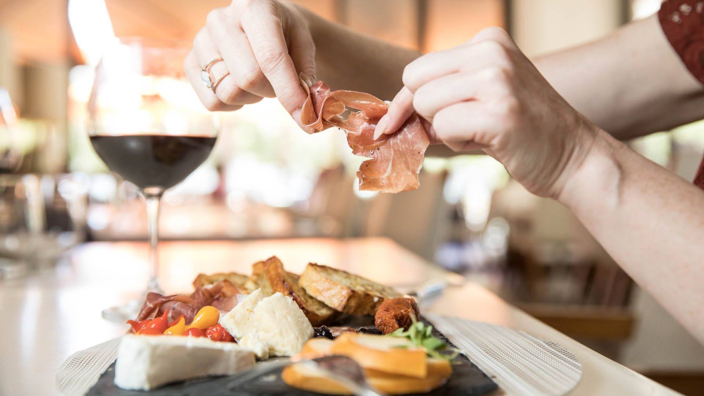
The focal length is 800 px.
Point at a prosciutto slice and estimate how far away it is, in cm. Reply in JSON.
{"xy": [360, 132], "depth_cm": 54.8}
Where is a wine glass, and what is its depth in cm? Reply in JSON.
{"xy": [147, 131], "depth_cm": 63.8}
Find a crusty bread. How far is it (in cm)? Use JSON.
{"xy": [345, 289], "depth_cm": 54.0}
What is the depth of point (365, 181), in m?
0.544
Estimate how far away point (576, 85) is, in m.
0.807
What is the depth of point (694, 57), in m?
0.733
